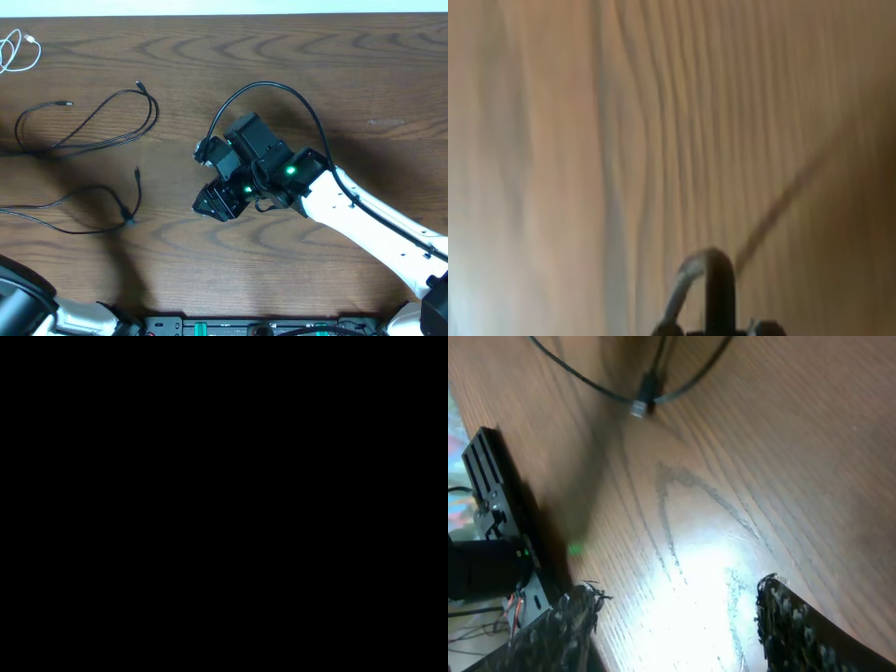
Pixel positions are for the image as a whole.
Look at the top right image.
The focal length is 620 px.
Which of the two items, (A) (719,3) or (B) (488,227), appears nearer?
(B) (488,227)

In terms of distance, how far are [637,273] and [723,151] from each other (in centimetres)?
6.1

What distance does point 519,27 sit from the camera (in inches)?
10.17

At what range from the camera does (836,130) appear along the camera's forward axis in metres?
0.266

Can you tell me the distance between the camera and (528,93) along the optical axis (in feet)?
0.838

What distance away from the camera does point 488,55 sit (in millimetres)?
256

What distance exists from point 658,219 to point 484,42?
10.2 cm

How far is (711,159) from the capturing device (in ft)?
0.851

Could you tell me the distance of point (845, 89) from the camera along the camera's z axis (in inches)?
10.59

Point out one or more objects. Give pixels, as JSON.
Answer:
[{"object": "black cable", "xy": [721, 289]}]

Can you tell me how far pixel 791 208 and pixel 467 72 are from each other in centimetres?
14.5

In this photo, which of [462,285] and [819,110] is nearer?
[462,285]

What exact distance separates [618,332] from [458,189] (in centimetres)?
8.5

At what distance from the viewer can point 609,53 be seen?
0.856 feet

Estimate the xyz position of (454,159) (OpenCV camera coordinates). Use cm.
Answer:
(-8.5, -0.4, 25.0)

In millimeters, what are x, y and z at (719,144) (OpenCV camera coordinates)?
(21, -10, 261)

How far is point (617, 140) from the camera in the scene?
0.257 m
